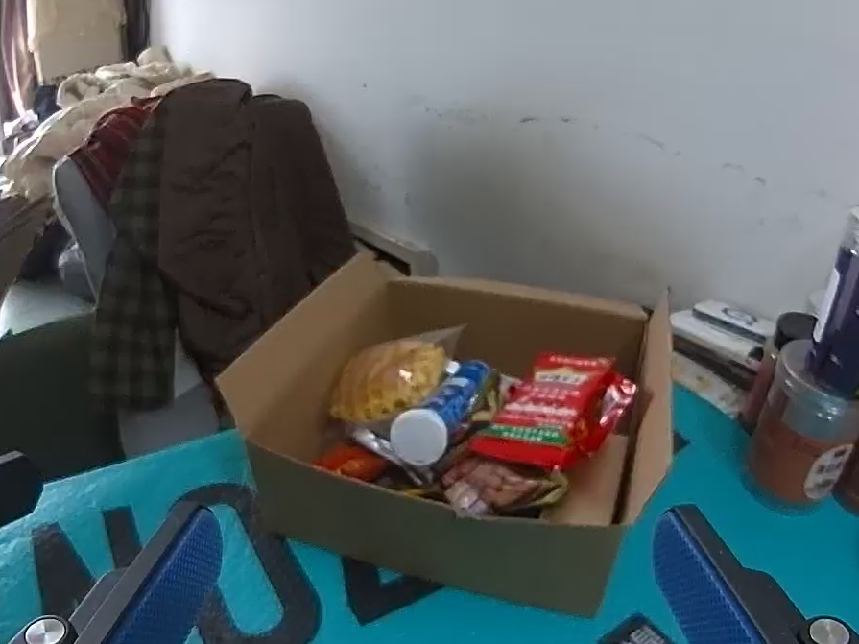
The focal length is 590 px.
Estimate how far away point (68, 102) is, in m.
1.79
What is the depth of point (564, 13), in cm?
64.1
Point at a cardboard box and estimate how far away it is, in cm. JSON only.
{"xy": [554, 562], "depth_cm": 30.3}
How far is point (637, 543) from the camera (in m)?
0.37
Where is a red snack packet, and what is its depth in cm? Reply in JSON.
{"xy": [559, 415], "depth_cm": 36.6}
